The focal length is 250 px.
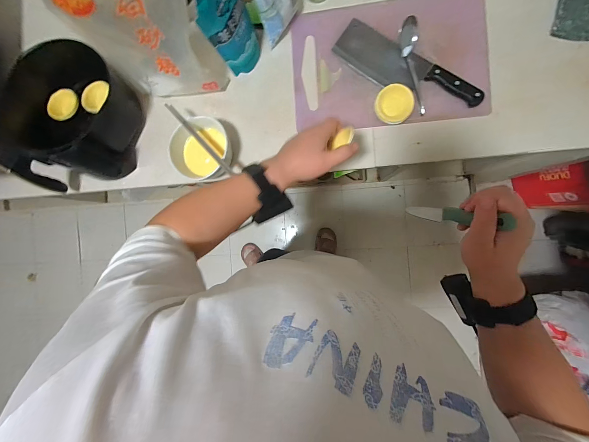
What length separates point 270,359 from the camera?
18.0 cm

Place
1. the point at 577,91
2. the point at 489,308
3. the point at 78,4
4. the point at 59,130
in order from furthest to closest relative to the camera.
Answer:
the point at 59,130 > the point at 577,91 > the point at 78,4 > the point at 489,308

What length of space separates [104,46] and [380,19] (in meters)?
0.508

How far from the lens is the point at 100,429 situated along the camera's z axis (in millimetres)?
127

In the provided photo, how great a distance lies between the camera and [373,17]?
0.489 m

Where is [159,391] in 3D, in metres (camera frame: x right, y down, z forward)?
(-0.079, 0.099, 0.146)

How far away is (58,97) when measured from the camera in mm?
525

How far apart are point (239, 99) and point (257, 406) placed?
55.5cm

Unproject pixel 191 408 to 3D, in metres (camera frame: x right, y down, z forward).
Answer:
(-0.059, 0.107, 0.143)

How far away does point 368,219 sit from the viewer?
1269 mm

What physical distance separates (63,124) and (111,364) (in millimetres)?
612

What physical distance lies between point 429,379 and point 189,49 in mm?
561

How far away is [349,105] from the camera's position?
506mm

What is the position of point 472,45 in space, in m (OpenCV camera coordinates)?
(0.336, -0.332, 0.473)

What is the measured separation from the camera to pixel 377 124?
0.500 metres

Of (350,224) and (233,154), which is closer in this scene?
(233,154)

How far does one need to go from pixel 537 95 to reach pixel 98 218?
202.4 cm

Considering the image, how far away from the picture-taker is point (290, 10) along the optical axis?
0.478 m

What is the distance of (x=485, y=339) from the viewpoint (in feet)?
1.090

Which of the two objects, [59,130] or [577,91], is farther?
[59,130]

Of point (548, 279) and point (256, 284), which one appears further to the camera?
point (548, 279)

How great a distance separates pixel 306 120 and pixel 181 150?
0.264 metres

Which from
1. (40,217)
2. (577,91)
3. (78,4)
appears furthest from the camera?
(40,217)
